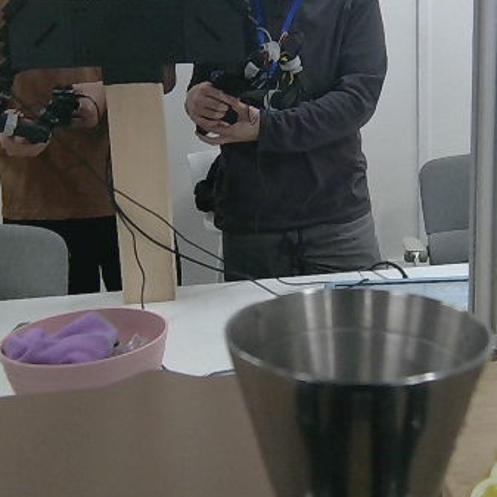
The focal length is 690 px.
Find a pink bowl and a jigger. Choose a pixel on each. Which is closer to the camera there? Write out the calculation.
Pink bowl: at (25, 376), depth: about 75.9 cm
Jigger: at (353, 465), depth: about 12.7 cm
Comparison: 12.7 < 75.9
Closer to the camera: jigger
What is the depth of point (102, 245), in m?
1.604
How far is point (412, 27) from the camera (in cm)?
258.3
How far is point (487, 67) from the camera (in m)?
0.639
